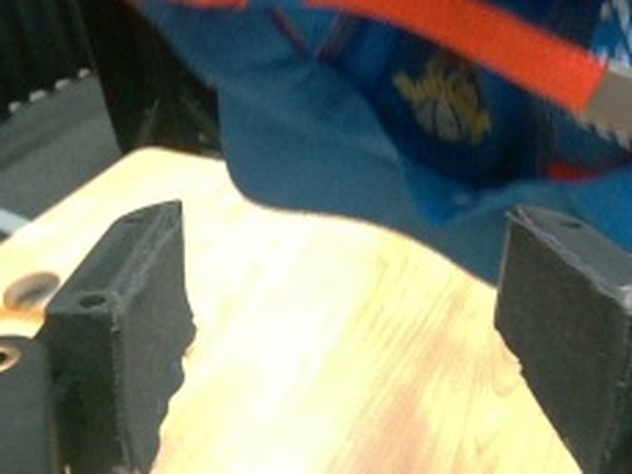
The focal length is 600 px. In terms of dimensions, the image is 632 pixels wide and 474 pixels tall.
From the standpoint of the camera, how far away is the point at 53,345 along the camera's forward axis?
7.2 cm

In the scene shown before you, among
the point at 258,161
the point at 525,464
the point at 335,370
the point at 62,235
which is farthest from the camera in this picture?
the point at 62,235

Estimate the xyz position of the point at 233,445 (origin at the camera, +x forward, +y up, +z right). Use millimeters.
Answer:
(380, -132, -53)

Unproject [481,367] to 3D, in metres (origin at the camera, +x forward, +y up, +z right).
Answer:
(0.417, -0.090, 0.113)

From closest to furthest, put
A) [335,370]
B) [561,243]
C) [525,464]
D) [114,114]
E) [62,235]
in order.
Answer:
1. [561,243]
2. [525,464]
3. [335,370]
4. [62,235]
5. [114,114]

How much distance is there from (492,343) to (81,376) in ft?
1.306

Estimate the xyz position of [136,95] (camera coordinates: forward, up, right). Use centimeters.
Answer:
(161.0, 38.8, -49.0)

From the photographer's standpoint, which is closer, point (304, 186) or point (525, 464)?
point (304, 186)

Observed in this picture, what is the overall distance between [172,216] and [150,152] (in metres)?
0.643

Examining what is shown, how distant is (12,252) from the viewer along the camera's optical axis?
0.566 m

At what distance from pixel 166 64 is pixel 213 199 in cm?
105.0

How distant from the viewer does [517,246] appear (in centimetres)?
9.9

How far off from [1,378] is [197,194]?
57.2 centimetres

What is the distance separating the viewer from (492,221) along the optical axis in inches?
9.41

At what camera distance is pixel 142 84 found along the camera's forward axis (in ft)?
5.234

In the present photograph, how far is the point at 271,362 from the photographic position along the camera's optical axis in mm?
433

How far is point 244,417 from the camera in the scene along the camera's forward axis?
0.396 m

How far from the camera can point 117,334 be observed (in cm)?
7.1

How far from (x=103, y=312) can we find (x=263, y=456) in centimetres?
32.7

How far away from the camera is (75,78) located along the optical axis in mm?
2568

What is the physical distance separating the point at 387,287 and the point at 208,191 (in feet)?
0.785

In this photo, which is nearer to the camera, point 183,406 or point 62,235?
point 183,406
